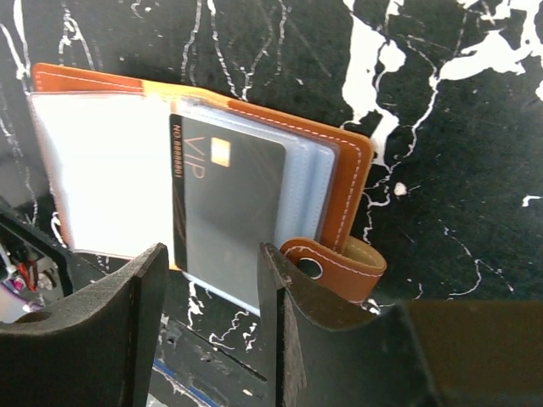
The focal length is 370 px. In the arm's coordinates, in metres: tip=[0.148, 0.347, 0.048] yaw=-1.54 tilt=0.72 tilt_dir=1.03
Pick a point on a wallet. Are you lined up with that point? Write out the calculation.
Wallet: pixel (307, 207)
Going straight down, the gripper lands at: (234, 231)
Gap right in the picture: about 0.032 m
Gap up in the picture: about 0.021 m
Picture right, in the arm's axes = (cos(yaw), sin(yaw)) = (cos(-1.54), sin(-1.54)) = (0.031, -1.000)
Picture up, in the arm's axes = (-sin(yaw), cos(yaw)) = (1.000, 0.031)
Move = gap right * picture right + gap up * picture up = 0.032 * (0.031, -1.000) + 0.021 * (1.000, 0.031) = (0.022, -0.031) m
Target = tip + move = (0.148, 0.347) + (0.022, -0.031) = (0.170, 0.316) m
Distance to move = sqrt(0.022^2 + (-0.031)^2) = 0.038 m
Lined up (within 0.02 m)? 0.038 >= 0.02, so no
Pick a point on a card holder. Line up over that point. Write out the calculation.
Card holder: pixel (347, 260)
Going straight down, the gripper lands at: (234, 231)
Gap right in the picture: about 0.050 m
Gap up in the picture: about 0.007 m, after correcting for the viewing angle (in raw pixels, the point is below the landing spot)
Picture right, in the arm's axes = (cos(yaw), sin(yaw)) = (cos(-1.54), sin(-1.54)) = (0.031, -1.000)
Picture up, in the arm's axes = (-sin(yaw), cos(yaw)) = (1.000, 0.031)
Move = gap right * picture right + gap up * picture up = 0.050 * (0.031, -1.000) + 0.007 * (1.000, 0.031) = (0.009, -0.050) m
Target = tip + move = (0.148, 0.347) + (0.009, -0.050) = (0.157, 0.297) m
Distance to move = sqrt(0.009^2 + (-0.050)^2) = 0.051 m
Lined up already (within 0.02 m)? 0.051 >= 0.02, so no
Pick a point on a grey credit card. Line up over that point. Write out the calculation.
Grey credit card: pixel (229, 171)
Going straight down, the gripper lands at: (234, 231)
Gap right in the picture: about -0.001 m
Gap up in the picture: about 0.028 m
Picture right, in the arm's axes = (cos(yaw), sin(yaw)) = (cos(-1.54), sin(-1.54)) = (0.031, -1.000)
Picture up, in the arm's axes = (-sin(yaw), cos(yaw)) = (1.000, 0.031)
Move = gap right * picture right + gap up * picture up = -0.001 * (0.031, -1.000) + 0.028 * (1.000, 0.031) = (0.028, 0.002) m
Target = tip + move = (0.148, 0.347) + (0.028, 0.002) = (0.176, 0.349) m
Distance to move = sqrt(0.028^2 + 0.002^2) = 0.028 m
Lined up already (within 0.02 m)? 0.028 >= 0.02, so no
